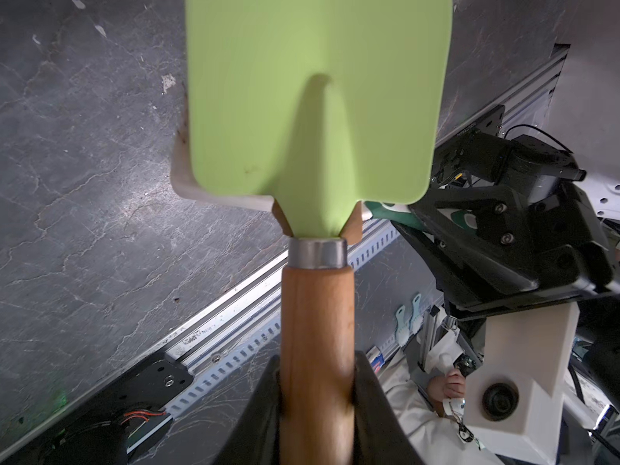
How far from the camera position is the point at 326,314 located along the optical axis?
6.9 cm

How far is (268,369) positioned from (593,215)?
0.196 meters

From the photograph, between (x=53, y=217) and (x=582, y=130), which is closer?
(x=53, y=217)

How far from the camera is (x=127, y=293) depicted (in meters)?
0.235

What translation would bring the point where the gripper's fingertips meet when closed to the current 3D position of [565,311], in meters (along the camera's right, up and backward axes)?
(0.139, 0.006, -0.045)

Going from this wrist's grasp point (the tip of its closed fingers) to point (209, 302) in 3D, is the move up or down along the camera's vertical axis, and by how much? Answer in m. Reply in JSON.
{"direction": "down", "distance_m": 0.024}

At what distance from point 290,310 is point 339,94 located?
0.058m

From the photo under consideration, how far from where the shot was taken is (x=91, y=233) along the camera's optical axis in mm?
197

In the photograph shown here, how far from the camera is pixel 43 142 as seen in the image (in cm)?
15.9

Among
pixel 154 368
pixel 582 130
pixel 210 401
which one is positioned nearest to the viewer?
pixel 154 368

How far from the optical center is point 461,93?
1.177 feet

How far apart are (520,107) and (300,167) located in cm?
61.0

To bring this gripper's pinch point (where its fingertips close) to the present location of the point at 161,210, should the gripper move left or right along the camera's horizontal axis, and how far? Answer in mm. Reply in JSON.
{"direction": "left", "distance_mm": 124}

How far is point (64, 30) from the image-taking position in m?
0.141

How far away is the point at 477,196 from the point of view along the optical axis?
16.1 centimetres

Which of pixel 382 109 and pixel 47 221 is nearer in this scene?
pixel 382 109

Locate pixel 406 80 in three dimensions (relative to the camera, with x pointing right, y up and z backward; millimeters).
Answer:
(28, 42, -73)

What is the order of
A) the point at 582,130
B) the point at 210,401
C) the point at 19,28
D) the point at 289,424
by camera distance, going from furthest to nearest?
the point at 582,130
the point at 210,401
the point at 19,28
the point at 289,424

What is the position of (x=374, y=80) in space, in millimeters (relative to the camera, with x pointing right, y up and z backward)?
(18, 41, -72)

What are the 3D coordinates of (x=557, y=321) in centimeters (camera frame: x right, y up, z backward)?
(13.6, -4.6, -14.1)

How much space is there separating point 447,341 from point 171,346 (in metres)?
0.914

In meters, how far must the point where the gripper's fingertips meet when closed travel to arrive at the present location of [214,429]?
0.417

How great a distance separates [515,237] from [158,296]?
0.288 m

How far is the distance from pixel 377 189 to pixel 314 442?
6.6 centimetres

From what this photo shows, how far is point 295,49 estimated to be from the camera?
0.220 feet

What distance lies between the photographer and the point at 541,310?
0.495 ft

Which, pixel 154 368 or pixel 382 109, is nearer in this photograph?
pixel 382 109
